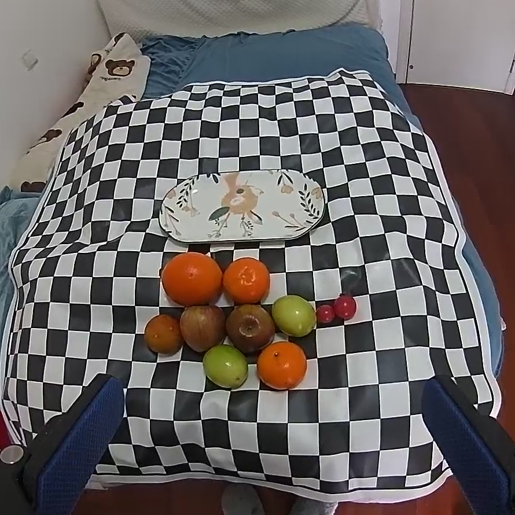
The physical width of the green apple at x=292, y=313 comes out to 52 millimetres.
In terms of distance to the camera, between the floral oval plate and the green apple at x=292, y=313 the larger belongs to the floral oval plate.
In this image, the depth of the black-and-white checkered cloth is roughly 390 millimetres.
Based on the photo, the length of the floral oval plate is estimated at 276 millimetres.
